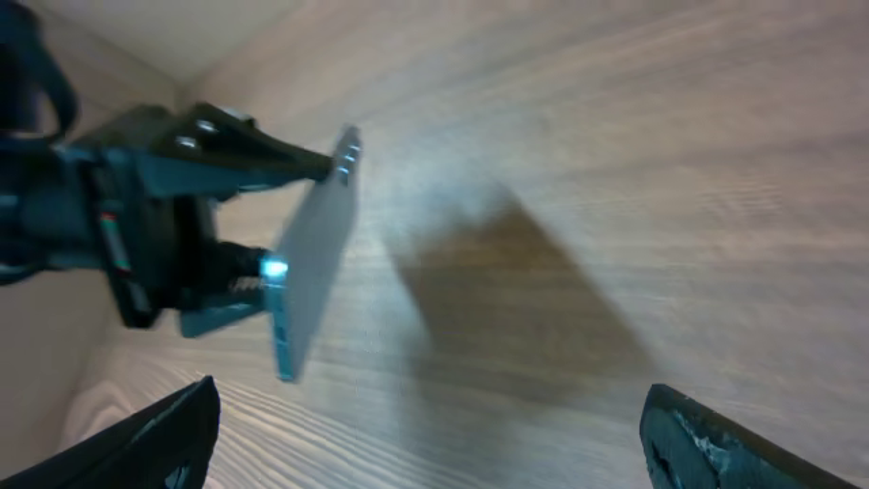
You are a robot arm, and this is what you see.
Determine whether the phone seen at (315, 251) is within 5 centimeters of the end-effector fingertips.
no

